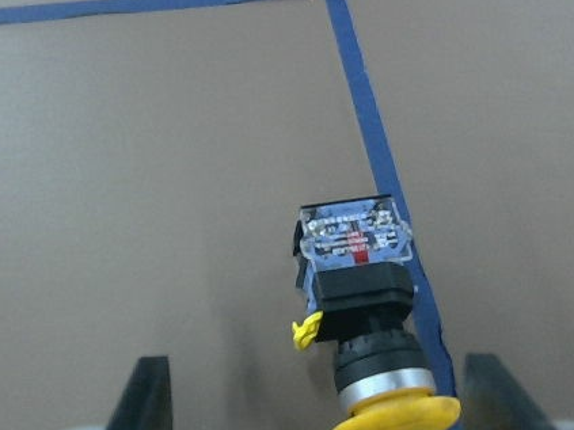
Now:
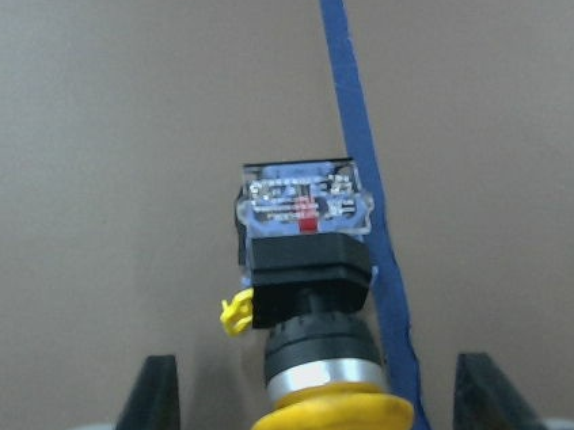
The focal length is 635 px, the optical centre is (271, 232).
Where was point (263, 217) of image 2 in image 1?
[323, 252]
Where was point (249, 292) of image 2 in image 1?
[317, 315]
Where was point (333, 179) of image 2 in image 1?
[376, 214]
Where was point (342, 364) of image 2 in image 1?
[403, 373]
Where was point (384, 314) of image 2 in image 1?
[419, 319]
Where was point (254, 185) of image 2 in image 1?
[311, 223]
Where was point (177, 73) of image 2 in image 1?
[217, 113]
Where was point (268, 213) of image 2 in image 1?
[326, 248]
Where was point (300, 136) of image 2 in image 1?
[332, 166]
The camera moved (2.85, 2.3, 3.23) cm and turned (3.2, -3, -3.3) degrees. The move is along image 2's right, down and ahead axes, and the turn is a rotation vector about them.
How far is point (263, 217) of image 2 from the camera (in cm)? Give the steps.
Same point in image 1: (323, 252)
Lens distortion: small
Corrected for the turn = (323, 252) rotated by (-3.2, 3, 3.3) degrees = (355, 292)
Parallax in x = 355 - 263 = 92 px
Pixels from centre = 355 - 271 = 84 px
Depth = (focal length * move right - pixels from centre * move ahead) / parallax = (635 * 2.85 - 84 * 3.23) / 92 = (1809.75 - 271.32) / 92 = 1538.43 / 92 = 16.7 cm
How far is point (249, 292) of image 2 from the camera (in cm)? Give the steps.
Same point in image 1: (317, 315)
Lens distortion: small
Corrected for the turn = (317, 315) rotated by (-3.2, 3, 3.3) degrees = (345, 355)
Parallax in x = 345 - 249 = 96 px
Pixels from centre = 345 - 271 = 74 px
Depth = (focal length * move right - pixels from centre * move ahead) / parallax = (635 * 2.85 - 74 * 3.23) / 96 = (1809.75 - 239.02) / 96 = 1570.73 / 96 = 16.4 cm
